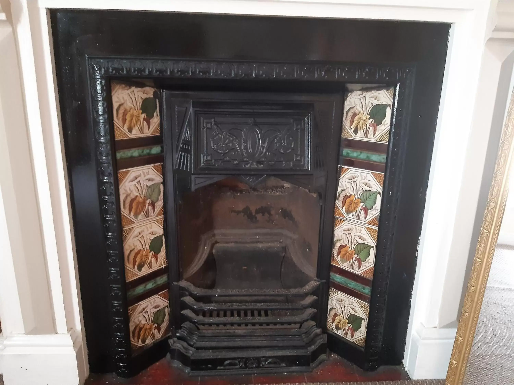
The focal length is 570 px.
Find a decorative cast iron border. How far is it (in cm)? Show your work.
Location: (241, 72)
Edges: (97, 167), (401, 167)
Size in pixels = 401 - 97 = 304 px
Actual size ≈ 76.7 cm
Depth = focal length · actual size / size in pixels = 570 · 76.7 / 304 = 143.8 cm
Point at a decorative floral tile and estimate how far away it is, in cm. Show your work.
Location: (141, 193)
Edges: (134, 223), (147, 165)
Size in pixels = √((147 - 134)² + (223 - 165)²) = 59 px
Actual size ≈ 15.9 cm
Depth = focal length · actual size / size in pixels = 570 · 15.9 / 59 = 153.6 cm
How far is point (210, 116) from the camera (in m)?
1.522
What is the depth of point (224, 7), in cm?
134.3
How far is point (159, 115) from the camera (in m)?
1.536
